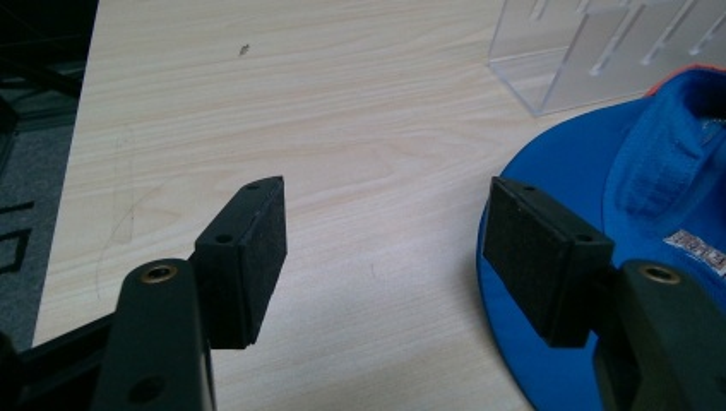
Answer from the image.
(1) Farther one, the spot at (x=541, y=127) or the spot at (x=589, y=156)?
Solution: spot at (x=541, y=127)
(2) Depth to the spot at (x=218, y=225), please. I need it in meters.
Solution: 0.083
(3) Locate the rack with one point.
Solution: (x=591, y=52)
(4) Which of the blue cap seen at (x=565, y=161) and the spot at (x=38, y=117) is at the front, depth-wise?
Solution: blue cap seen at (x=565, y=161)
